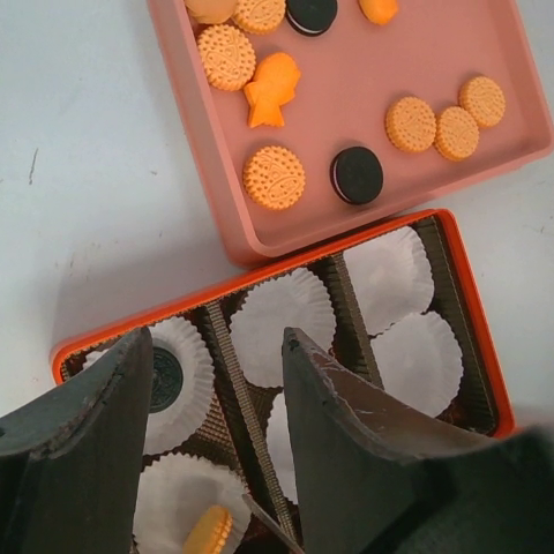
how far r the fingers from the pink tray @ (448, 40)
[a] 440 mm
[b] 224 mm
a
How far forward must the end effector still travel before its fingertips draw level with the orange cookie @ (271, 172)?
[a] 398 mm
[b] 214 mm
b
side-to-side offset of the black cookie @ (357, 167) from fingertips
[a] right: 111 mm
[b] left: 111 mm
a
Determine whether the orange cookie @ (271, 172) is positioned to the right of the gripper in the frame.
[a] No
[b] Yes
b
